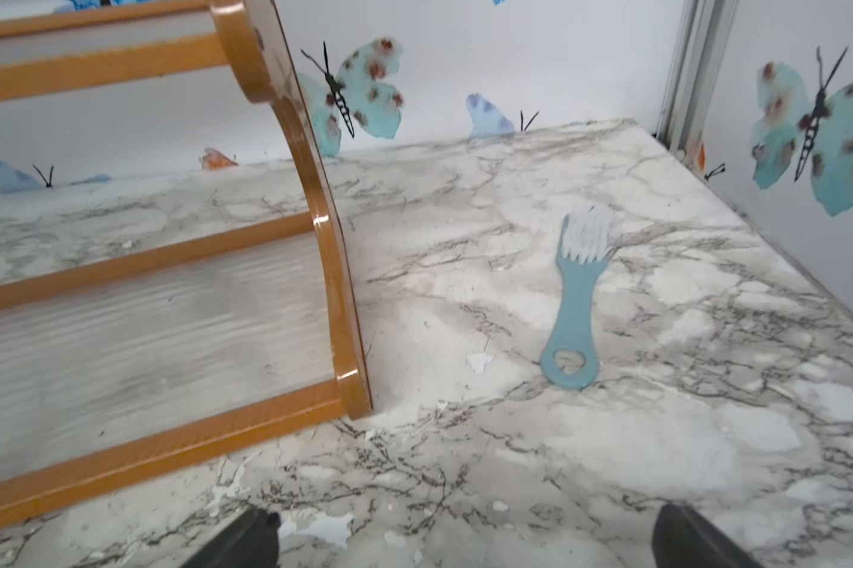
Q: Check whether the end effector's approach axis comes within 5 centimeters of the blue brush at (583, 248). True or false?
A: false
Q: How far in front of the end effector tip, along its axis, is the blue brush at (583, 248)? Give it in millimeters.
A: Roughly 197 millimeters ahead of the tips.
